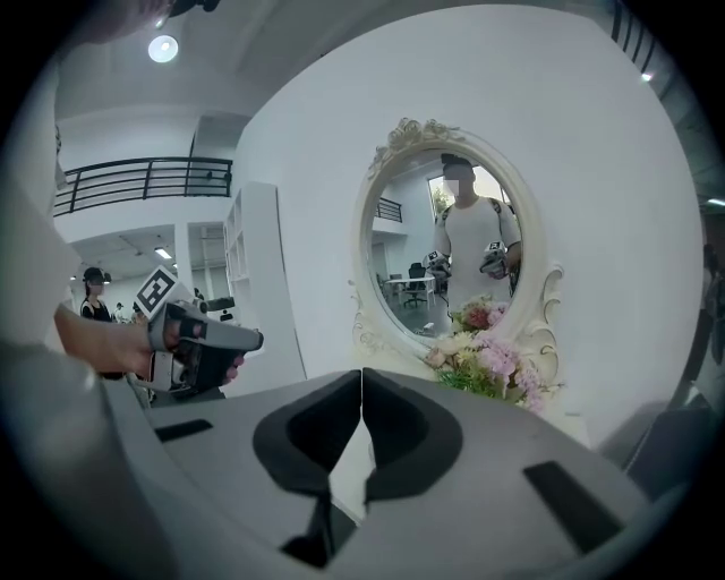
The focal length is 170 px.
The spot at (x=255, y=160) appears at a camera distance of 1.364 meters.
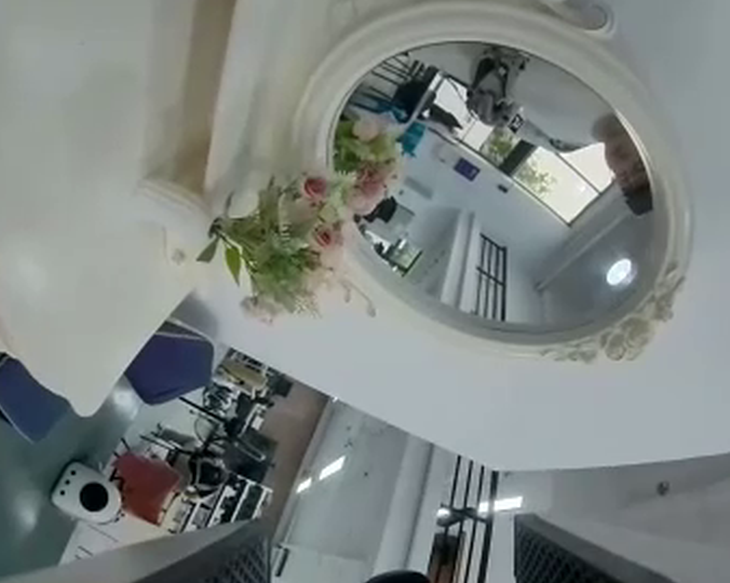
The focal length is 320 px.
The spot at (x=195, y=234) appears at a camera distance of 0.421 meters.
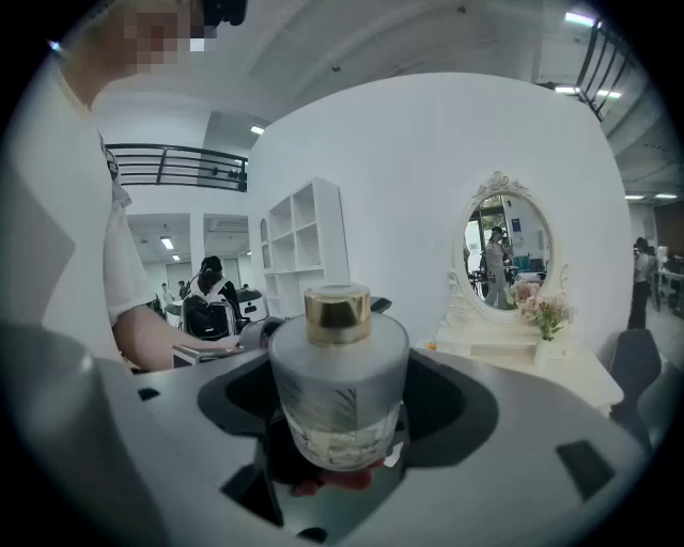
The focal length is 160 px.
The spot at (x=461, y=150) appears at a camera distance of 0.593 meters.
